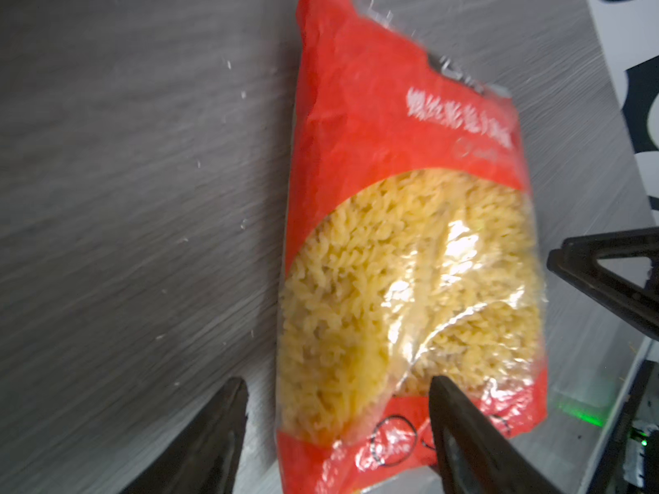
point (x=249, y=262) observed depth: 13.2 centimetres
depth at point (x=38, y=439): 10.0 centimetres
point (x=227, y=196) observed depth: 12.9 centimetres
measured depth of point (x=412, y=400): 11.6 centimetres
